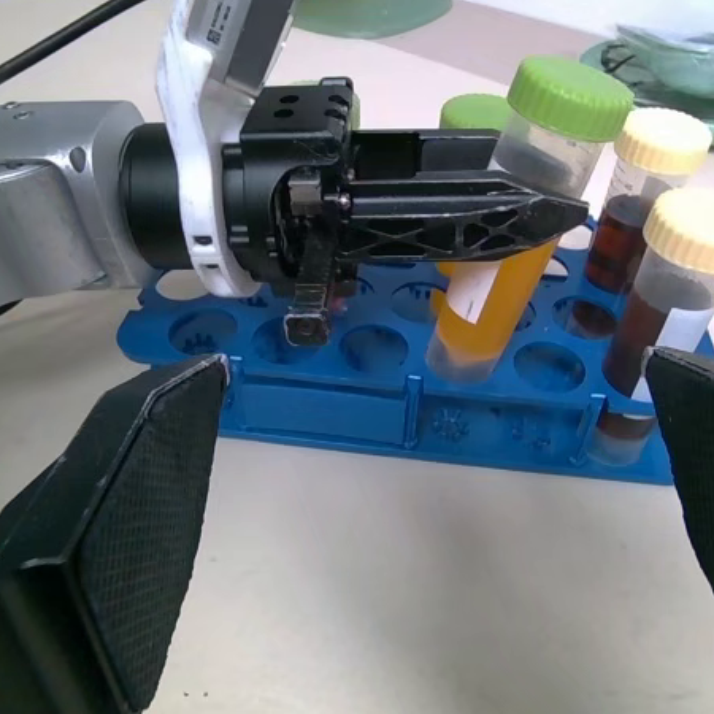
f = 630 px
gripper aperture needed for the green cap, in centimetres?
3.3

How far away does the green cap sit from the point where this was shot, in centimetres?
16.9

